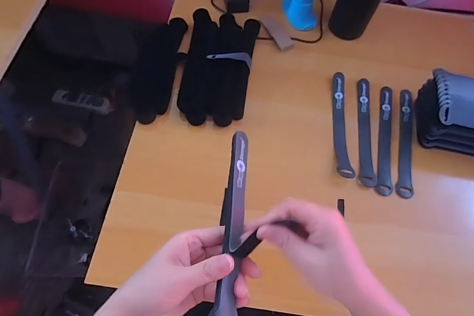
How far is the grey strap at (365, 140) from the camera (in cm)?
46.1
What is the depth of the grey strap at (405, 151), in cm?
45.8
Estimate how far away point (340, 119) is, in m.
0.445
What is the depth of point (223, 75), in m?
0.470
